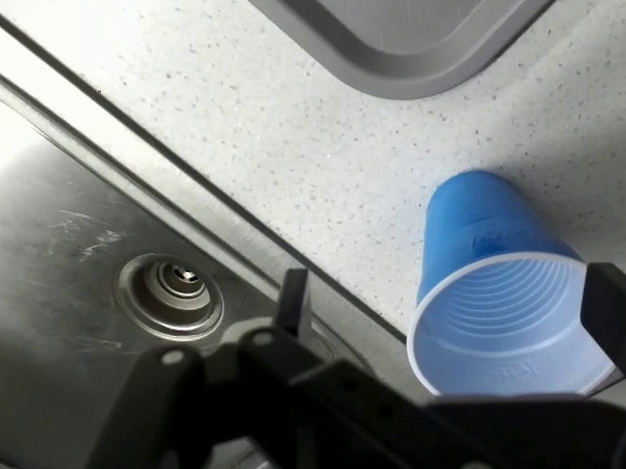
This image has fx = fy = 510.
What's nearer the camera in this picture, the spot at pixel (135, 141) or the spot at pixel (76, 382)?
Answer: The spot at pixel (135, 141)
Can you tell how far the spot at pixel (60, 271) is from the camera, in inches?
Answer: 20.6 in
How much distance lies between the spot at pixel (602, 110) and the spot at pixel (135, 141), point to point, in inches?
Answer: 10.6 in
Please compute the straight-line distance between the spot at pixel (276, 266) and the spot at pixel (376, 206). (Unit: inches)
Answer: 3.2 in
Kindly provide the distance between the spot at pixel (526, 405) and the spot at pixel (60, 271). (Unit: inches)
Answer: 20.4 in
i need the depth for the spot at pixel (526, 405)
(Unit: inches)
Answer: 3.7 in
